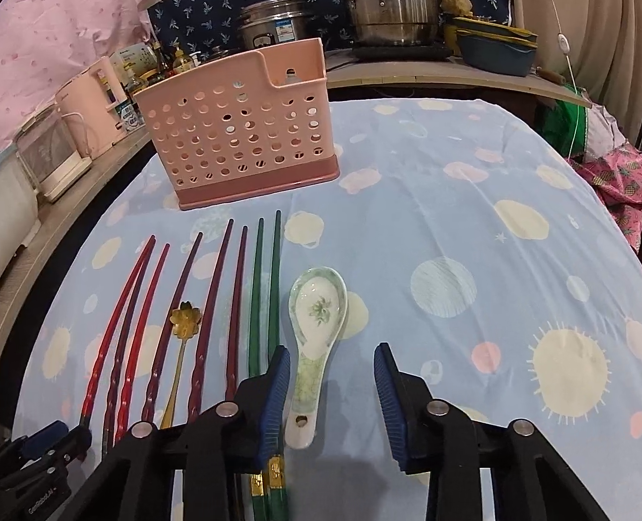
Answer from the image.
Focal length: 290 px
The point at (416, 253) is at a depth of 8.0 inches.
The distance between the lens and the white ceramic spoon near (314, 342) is 6.8 inches.
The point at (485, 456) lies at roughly 2.2 inches from the camera.
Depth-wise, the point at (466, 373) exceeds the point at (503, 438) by 3.2 inches.
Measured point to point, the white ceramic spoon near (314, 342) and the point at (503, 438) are 5.0 inches apart.
